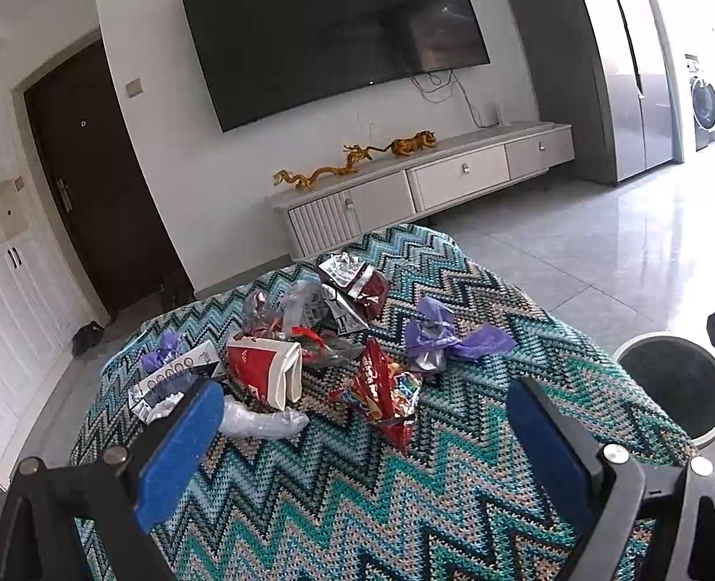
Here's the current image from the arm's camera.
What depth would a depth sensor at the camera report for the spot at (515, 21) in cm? 163 centimetres.
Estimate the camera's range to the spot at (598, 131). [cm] 153 centimetres.
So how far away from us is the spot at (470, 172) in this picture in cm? 167 centimetres.
